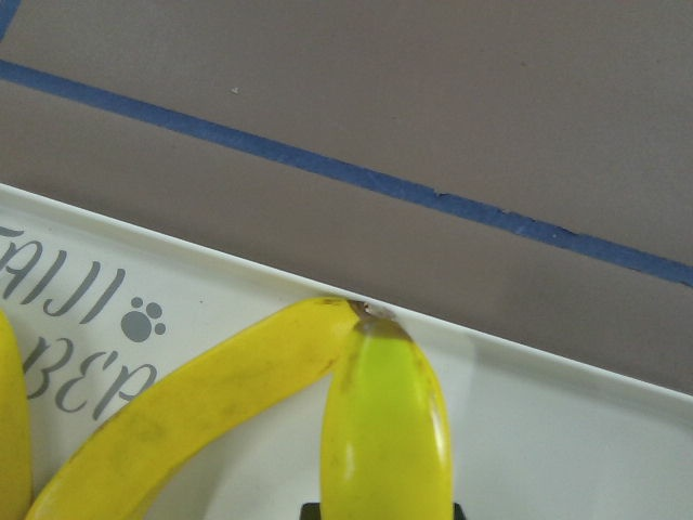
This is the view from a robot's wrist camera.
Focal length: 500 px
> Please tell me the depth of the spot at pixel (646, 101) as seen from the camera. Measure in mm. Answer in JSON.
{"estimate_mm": 247}
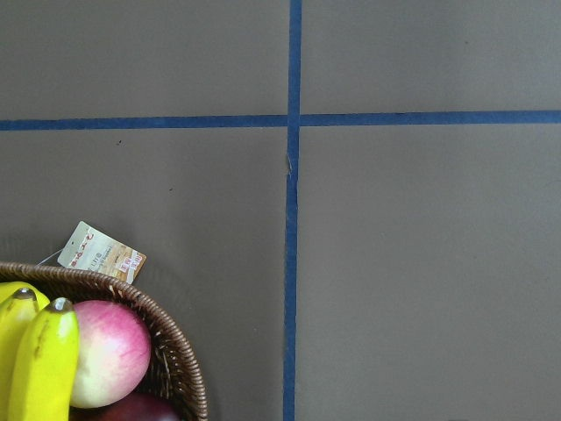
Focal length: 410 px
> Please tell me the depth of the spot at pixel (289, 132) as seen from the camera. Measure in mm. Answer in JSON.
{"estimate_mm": 349}
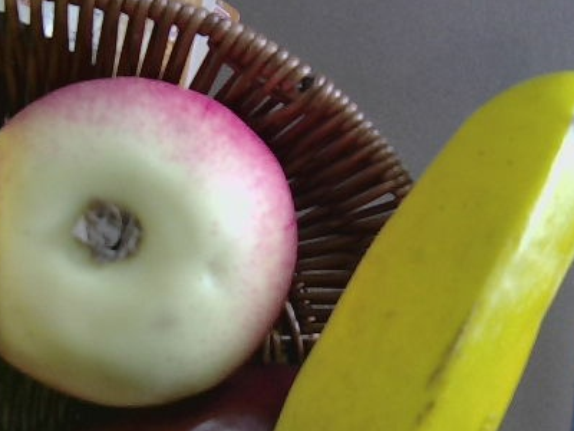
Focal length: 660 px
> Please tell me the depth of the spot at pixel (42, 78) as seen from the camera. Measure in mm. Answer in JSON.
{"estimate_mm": 183}
